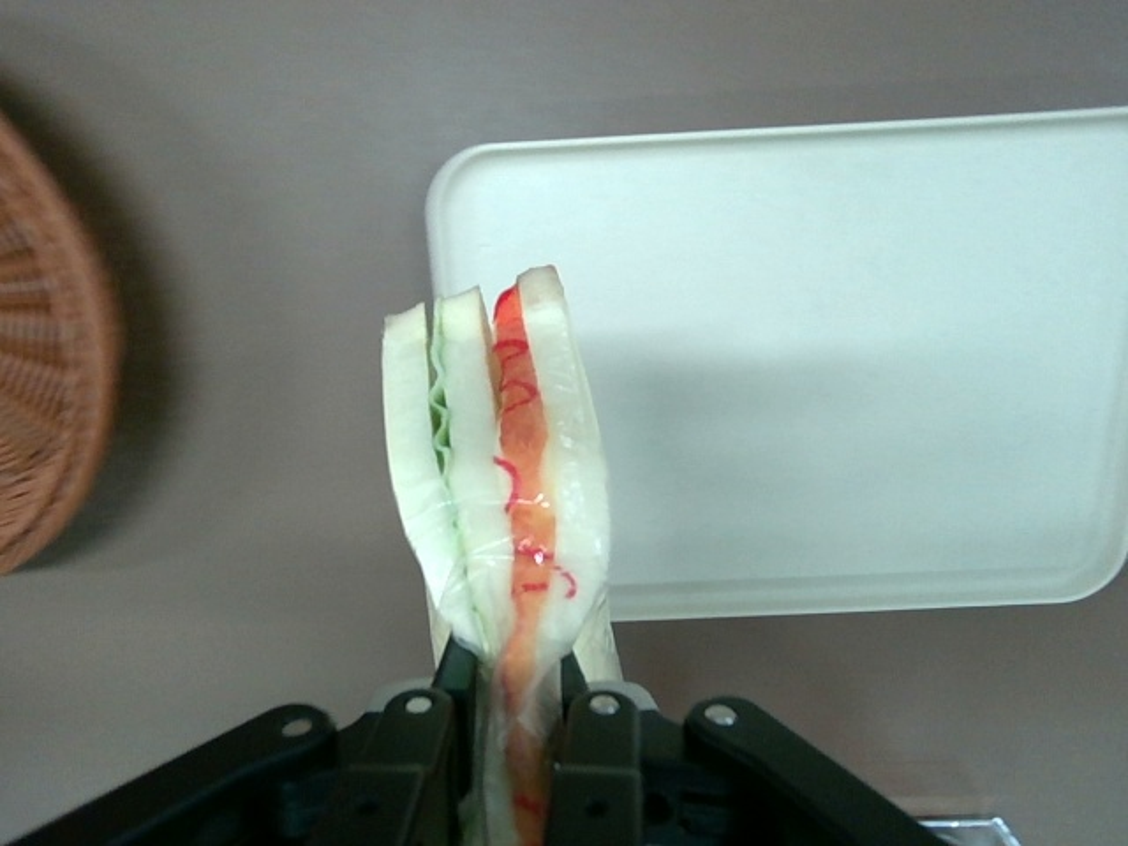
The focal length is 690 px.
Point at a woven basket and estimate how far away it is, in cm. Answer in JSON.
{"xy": [44, 353], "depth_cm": 36.1}
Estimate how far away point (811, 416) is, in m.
0.374
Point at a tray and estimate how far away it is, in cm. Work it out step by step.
Position in the image: (846, 353)
Endpoints: (775, 129), (803, 611)
Apparent span = √((803 - 775)² + (611 - 129)²) = 483 px
Real span ≈ 26.9 cm
Depth = focal length × real span / apparent span = 690 × 26.9 / 483 = 38.4 cm
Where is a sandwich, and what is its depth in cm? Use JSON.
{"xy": [503, 478], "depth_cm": 15.6}
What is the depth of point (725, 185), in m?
0.344
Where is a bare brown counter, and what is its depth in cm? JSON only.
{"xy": [231, 584], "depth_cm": 41.3}
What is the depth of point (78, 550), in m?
0.408
